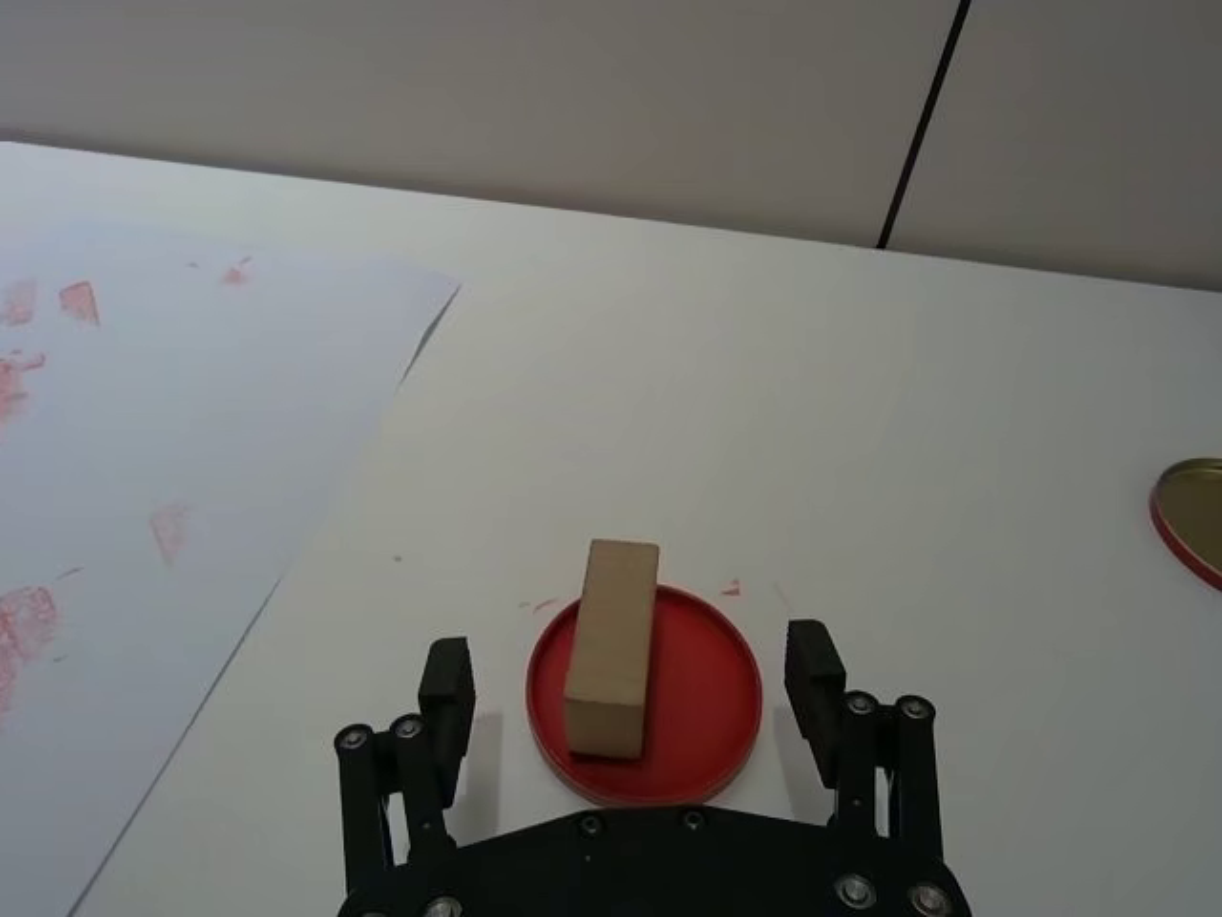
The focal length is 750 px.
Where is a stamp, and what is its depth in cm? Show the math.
Position in the image: (611, 644)
Opposite edges: (600, 758), (620, 541)
Span in the image = sqrt((620 - 600)^2 + (758 - 541)^2) = 218 px
True span ≈ 5.6 cm
Depth = focal length * true span / span in the image = 750 * 5.6 / 218 = 19.3 cm
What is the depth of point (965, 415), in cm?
29.6
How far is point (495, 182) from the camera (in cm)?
38.5
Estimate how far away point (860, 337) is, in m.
0.33
